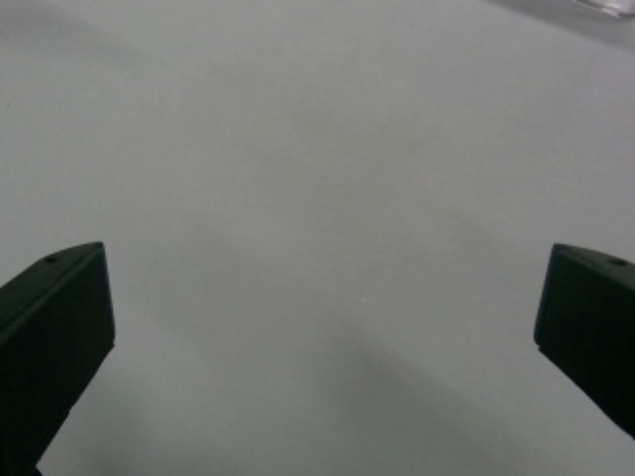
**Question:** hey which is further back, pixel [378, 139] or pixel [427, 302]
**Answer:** Pixel [378, 139].

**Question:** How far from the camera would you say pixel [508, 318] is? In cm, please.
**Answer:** About 16 cm.

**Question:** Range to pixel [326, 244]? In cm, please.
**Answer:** About 17 cm.

